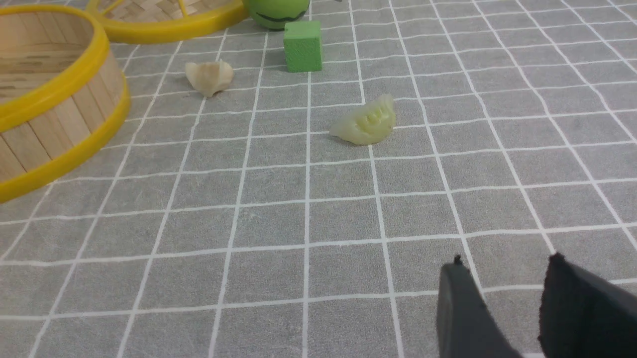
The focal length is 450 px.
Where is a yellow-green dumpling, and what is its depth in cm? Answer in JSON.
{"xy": [366, 122], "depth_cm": 35.2}
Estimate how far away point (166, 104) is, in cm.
42.5
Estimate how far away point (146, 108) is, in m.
0.423
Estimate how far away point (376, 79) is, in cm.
43.2
